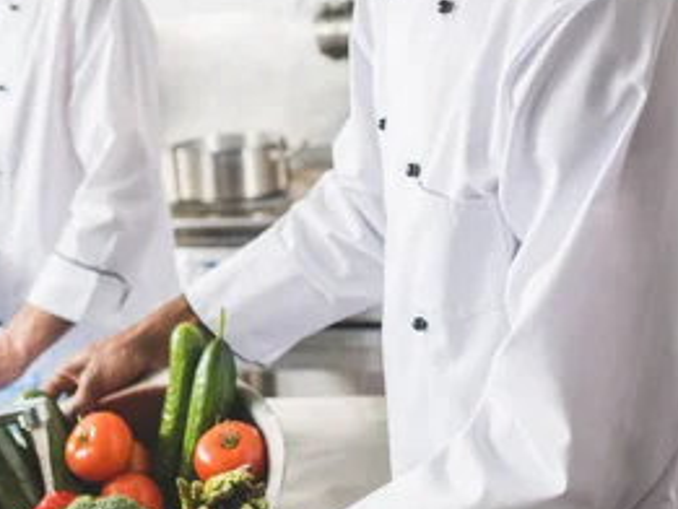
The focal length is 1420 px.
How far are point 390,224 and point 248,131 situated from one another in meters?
3.04

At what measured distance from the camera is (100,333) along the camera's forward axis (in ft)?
8.74

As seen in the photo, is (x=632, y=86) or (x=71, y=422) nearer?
(x=632, y=86)

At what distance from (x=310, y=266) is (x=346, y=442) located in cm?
29

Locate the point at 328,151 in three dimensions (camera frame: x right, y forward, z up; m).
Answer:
(-0.03, 4.39, 0.32)

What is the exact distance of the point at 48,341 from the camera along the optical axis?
235 centimetres

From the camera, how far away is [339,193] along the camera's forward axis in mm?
1760

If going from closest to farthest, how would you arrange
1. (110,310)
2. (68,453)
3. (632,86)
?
(632,86) → (68,453) → (110,310)

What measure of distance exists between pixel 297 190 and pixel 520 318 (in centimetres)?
289

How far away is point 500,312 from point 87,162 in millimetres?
1387

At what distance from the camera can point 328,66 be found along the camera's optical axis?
4397mm

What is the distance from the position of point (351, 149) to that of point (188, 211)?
211 cm

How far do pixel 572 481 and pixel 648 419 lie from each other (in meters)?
0.08

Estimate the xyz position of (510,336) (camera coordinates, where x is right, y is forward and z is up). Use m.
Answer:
(0.14, 1.20, -0.07)

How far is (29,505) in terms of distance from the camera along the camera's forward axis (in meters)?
1.51

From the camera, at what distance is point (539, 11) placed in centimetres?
122

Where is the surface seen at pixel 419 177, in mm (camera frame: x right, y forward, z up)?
(76, 1376, 73)

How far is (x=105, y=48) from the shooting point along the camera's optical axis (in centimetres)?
259

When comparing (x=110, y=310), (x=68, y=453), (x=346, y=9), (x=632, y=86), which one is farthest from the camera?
(x=346, y=9)

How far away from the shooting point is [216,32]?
4444mm

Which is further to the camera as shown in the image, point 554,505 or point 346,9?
point 346,9

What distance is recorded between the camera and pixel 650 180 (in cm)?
116

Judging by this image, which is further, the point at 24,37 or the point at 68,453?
the point at 24,37
